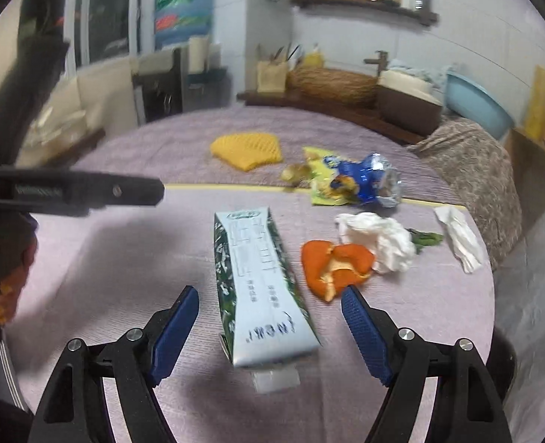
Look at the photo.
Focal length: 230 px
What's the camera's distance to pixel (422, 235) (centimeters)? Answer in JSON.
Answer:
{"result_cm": 22.1}
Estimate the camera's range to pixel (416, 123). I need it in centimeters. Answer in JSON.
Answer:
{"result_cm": 58.8}
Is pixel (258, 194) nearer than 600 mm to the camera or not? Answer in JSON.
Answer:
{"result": true}
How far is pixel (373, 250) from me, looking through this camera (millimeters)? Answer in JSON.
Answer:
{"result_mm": 180}
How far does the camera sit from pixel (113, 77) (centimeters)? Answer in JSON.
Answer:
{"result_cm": 76.2}
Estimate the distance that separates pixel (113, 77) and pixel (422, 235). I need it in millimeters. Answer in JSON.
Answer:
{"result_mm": 1323}
